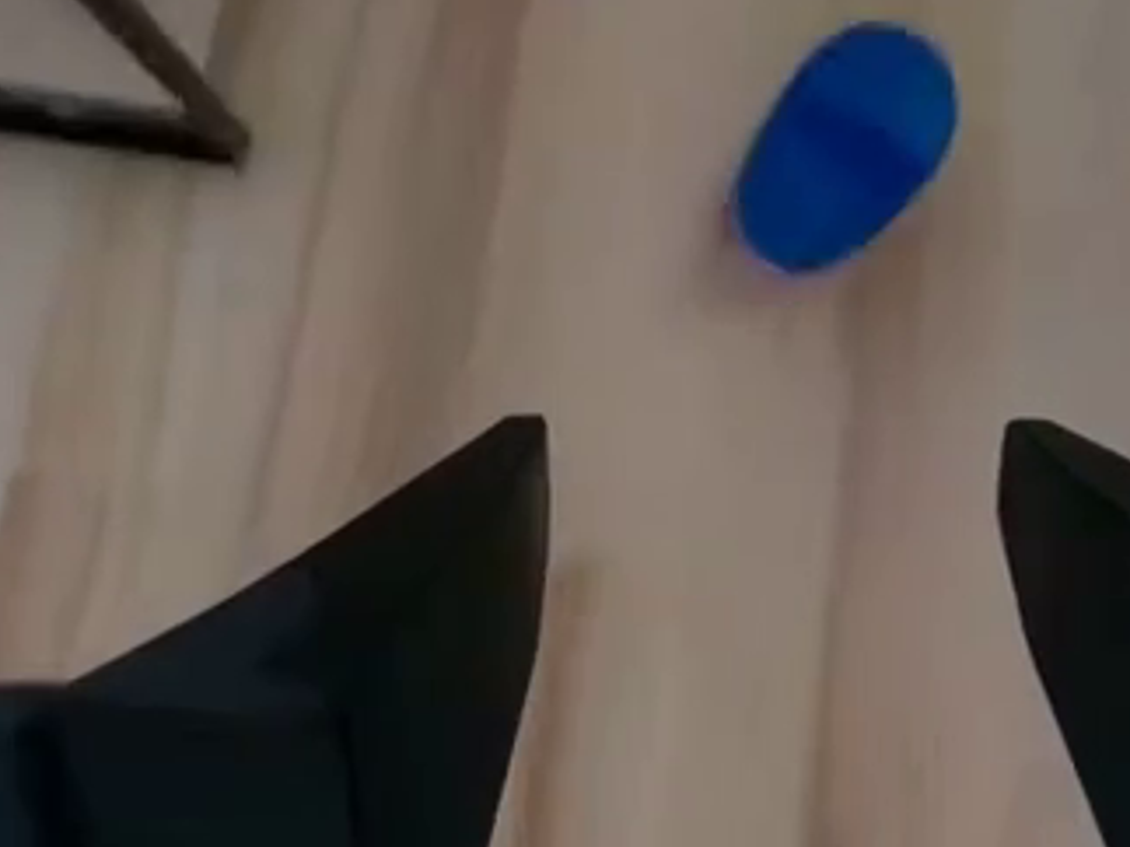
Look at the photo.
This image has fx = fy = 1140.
**Would the blue lid go between two walls 0.66 inches apart? Return JSON.**
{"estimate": false}

**What's the camera depth reading for the blue lid? In inches, please. Return JSON.**
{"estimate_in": 10}

